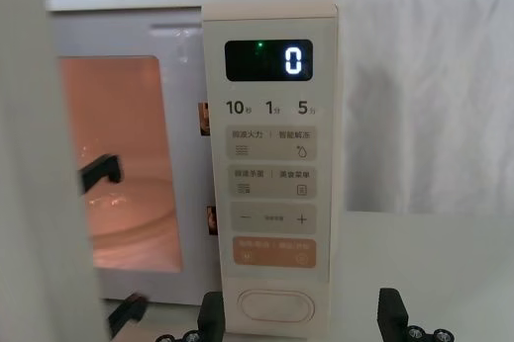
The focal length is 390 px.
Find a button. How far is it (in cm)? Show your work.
Location: (275, 306)
Endpoints: (237, 304), (314, 307)
Size in the image = sqrt((314 - 237)**2 + (307 - 304)**2) = 77 px
Actual size ~ 5.8 cm
Depth = focal length * actual size / size in the image = 390 * 5.8 / 77 = 29.4 cm
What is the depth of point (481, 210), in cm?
62.6
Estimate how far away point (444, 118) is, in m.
0.587
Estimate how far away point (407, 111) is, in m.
0.591
